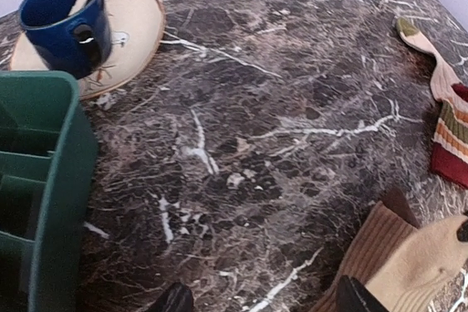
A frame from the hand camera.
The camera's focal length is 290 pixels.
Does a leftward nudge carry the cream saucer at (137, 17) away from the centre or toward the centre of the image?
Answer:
away from the centre
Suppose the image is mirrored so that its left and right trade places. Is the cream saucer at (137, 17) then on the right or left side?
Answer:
right
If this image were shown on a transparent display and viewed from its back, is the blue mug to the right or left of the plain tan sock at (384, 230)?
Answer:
right
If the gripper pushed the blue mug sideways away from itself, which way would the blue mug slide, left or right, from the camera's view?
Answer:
left
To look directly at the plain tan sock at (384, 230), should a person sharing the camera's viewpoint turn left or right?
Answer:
right
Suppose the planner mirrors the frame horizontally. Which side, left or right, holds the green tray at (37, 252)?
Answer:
right
